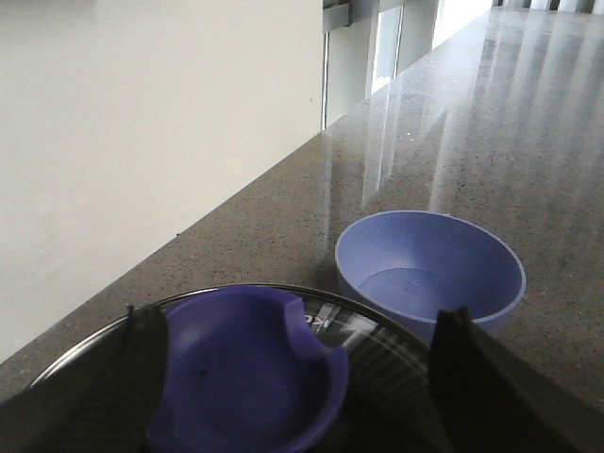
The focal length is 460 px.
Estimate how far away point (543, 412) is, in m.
0.071
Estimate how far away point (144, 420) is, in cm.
9.4
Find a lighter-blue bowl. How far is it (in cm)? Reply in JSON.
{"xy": [410, 264], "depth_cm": 44.3}
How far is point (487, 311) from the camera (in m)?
0.378
